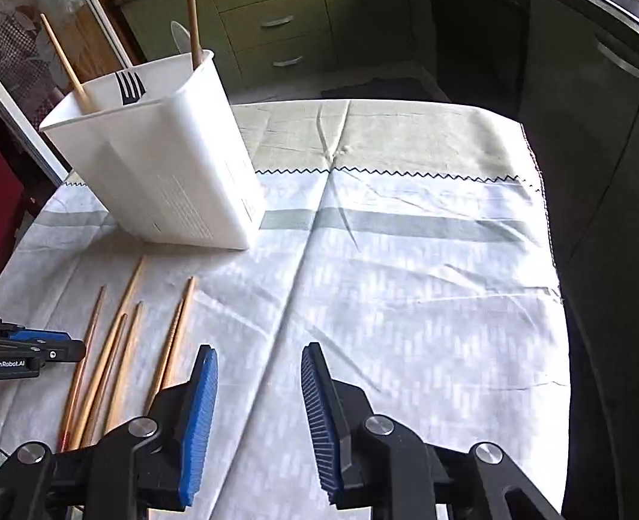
Query: Looking at this photo, what's the depth of the point at x=68, y=187? Reply in plain English.
Result: Measured from the camera, the point at x=68, y=187 is 16.7 inches away.
Query: Report the depth value at the point at x=533, y=462. Reply in plain English.
Result: The z-distance from the camera to the point at x=533, y=462 is 7.2 inches.
Query: Q: distance between the point at x=536, y=376 and the point at x=518, y=182? Reply in plain English.
Result: Going straight from the point at x=536, y=376 to the point at x=518, y=182 covers 7.0 inches.
